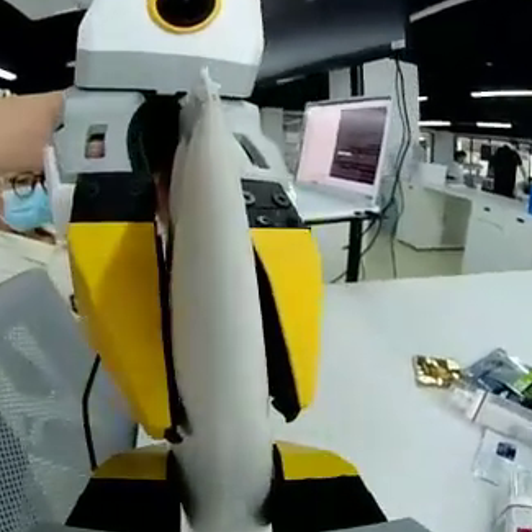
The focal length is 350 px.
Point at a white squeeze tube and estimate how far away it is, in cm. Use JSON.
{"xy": [223, 455], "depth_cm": 7.0}
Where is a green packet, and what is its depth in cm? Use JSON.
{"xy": [500, 374], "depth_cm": 32.8}
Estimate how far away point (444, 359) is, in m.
0.376
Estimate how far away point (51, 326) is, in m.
0.265
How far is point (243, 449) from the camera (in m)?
0.070
